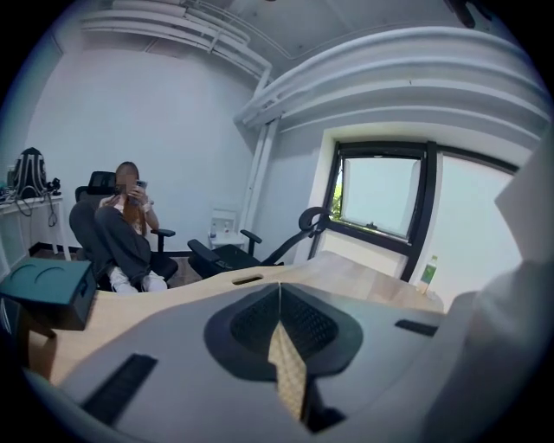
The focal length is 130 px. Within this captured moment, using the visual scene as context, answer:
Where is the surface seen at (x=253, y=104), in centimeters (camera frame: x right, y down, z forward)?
(-25.4, -122.6, 108.6)

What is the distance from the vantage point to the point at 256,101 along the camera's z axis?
104.0 centimetres

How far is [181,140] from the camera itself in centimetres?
112.5

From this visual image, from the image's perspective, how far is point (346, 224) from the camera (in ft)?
3.820

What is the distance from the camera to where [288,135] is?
1417 millimetres

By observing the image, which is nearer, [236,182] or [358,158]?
[358,158]

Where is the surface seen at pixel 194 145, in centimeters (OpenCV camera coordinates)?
(-96.2, -87.0, 123.7)

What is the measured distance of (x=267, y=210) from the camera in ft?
5.187

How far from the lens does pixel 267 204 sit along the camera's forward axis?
1.598 m

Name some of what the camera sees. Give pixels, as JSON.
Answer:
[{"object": "yellow cloth", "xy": [287, 371]}]

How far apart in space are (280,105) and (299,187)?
33.68 inches

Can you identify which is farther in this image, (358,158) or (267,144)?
(267,144)

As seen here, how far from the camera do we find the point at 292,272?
0.512 meters

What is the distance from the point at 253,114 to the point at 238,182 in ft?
3.018

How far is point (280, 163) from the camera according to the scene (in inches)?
58.15

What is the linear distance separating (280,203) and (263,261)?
0.904 m

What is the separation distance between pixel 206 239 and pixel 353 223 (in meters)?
1.822

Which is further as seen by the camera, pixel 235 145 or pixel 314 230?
pixel 235 145
